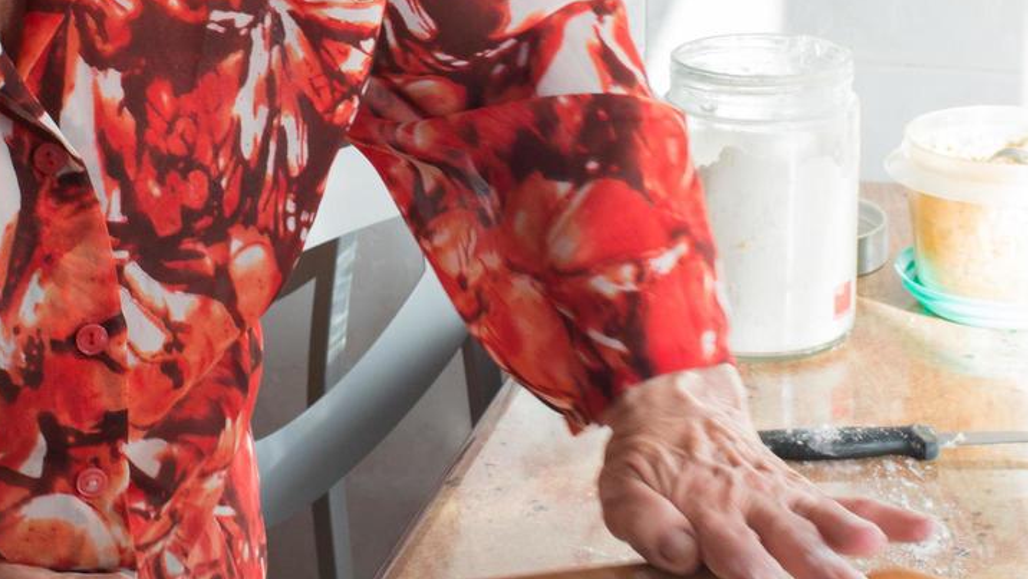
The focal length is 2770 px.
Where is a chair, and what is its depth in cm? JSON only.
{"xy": [362, 385], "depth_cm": 156.2}
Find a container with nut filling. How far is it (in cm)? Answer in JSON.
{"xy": [1010, 201], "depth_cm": 147.1}
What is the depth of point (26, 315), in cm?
104.7
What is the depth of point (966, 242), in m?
1.498
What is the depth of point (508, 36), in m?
1.159
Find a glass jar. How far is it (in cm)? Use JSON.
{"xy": [777, 183], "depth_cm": 143.7}
